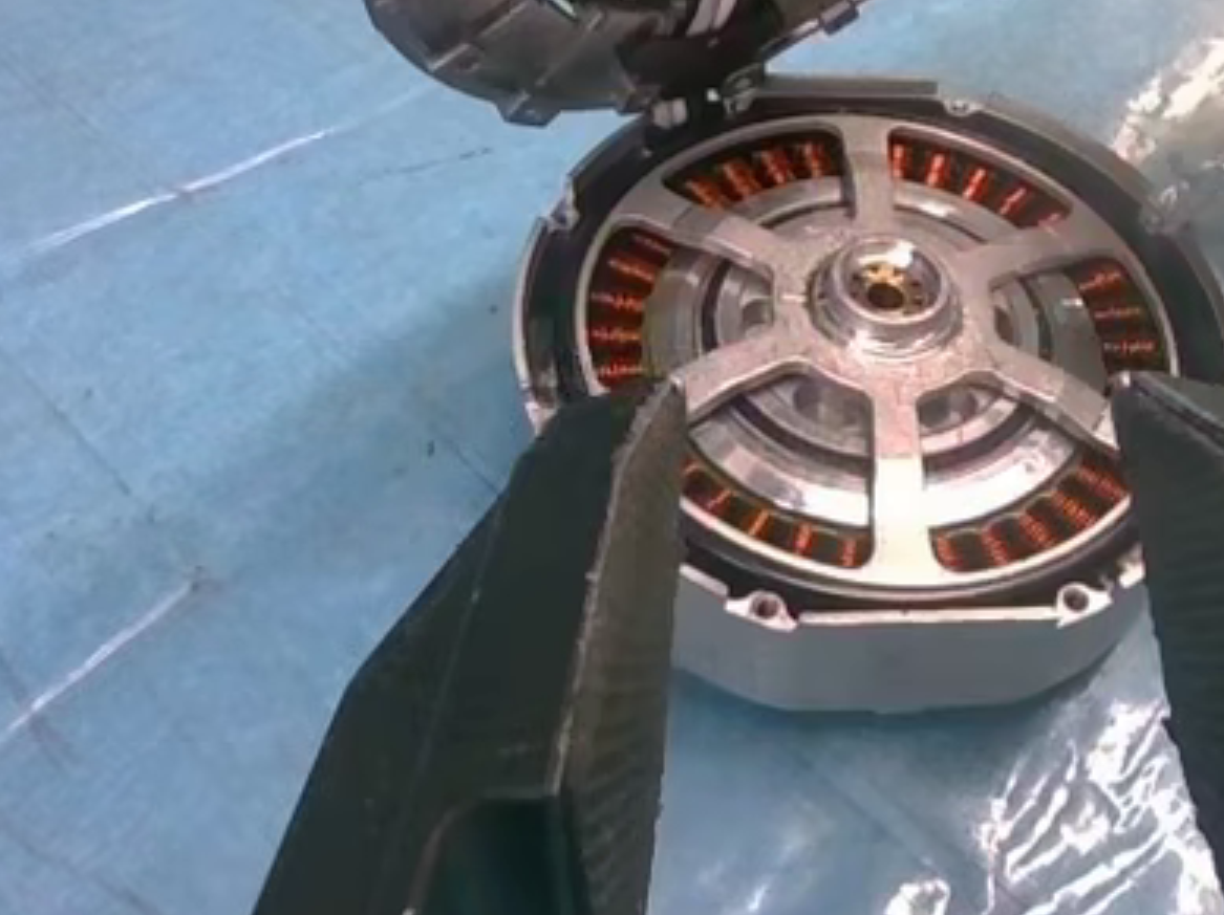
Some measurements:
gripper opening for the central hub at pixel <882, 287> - 19 mm
